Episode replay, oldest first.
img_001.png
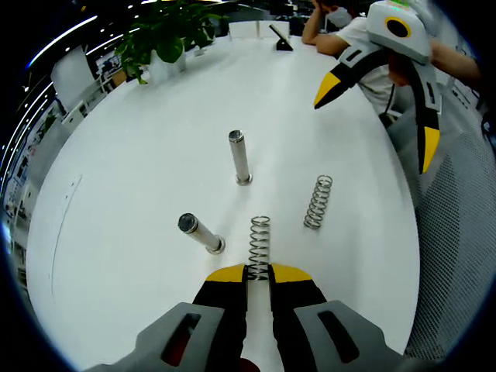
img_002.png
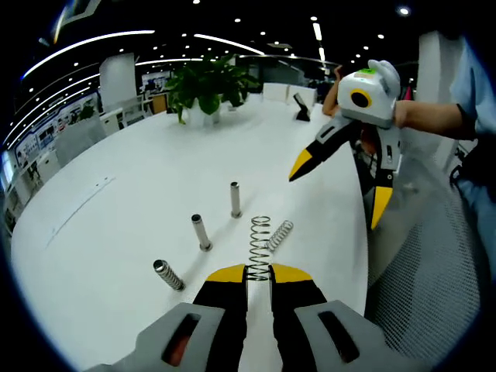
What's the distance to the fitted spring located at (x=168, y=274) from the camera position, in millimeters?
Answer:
130
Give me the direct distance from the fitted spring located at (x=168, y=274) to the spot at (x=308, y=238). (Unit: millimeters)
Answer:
191
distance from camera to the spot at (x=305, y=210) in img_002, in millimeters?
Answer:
270
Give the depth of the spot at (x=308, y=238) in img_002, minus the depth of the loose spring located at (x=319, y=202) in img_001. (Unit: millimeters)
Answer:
84
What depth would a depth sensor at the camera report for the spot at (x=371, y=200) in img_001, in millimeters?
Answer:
149
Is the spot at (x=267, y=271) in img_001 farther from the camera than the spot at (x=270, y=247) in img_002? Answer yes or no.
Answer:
No.
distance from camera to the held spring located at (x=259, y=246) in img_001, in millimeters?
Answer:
135
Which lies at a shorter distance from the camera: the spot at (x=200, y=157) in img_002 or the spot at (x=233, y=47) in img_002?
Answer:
spot at (x=200, y=157) in img_002
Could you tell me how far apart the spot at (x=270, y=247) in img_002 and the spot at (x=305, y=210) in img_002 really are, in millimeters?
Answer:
101
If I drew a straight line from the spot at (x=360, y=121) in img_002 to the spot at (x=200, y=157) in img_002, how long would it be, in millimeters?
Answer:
369
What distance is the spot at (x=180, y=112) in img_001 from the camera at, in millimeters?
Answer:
258
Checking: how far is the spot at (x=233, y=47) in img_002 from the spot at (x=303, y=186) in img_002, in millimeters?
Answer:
6510
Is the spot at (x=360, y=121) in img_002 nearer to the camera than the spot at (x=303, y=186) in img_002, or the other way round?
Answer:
spot at (x=360, y=121) in img_002
